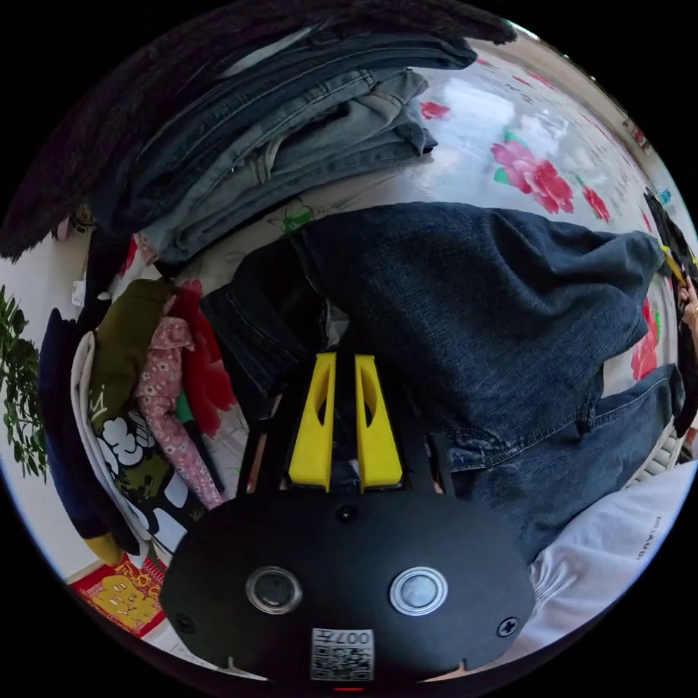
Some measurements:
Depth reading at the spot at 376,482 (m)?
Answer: ~0.060 meters
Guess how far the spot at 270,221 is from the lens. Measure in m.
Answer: ~0.200 meters
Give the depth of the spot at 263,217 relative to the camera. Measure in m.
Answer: ~0.201 meters
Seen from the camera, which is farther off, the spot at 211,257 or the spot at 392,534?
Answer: The spot at 211,257
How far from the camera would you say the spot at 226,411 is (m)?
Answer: ~0.218 meters
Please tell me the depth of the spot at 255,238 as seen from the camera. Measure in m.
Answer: ~0.202 meters
